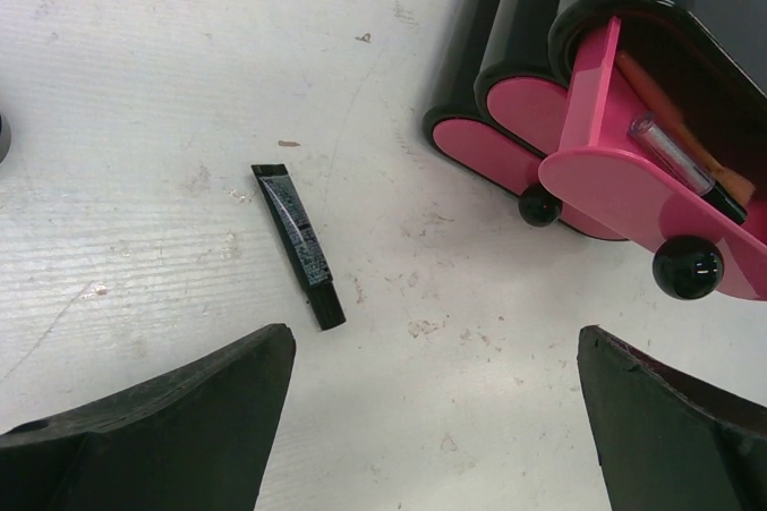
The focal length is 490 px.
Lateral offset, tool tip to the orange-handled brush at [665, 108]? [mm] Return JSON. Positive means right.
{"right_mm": 112}
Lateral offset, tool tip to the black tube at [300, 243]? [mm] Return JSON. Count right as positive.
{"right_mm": -78}
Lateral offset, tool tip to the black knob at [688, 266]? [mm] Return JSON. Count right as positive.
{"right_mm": 111}
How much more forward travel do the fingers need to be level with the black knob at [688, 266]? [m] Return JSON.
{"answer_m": 0.062}
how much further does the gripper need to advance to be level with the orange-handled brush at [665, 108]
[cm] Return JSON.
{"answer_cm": 14.2}
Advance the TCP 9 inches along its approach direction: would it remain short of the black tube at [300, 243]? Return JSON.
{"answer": false}
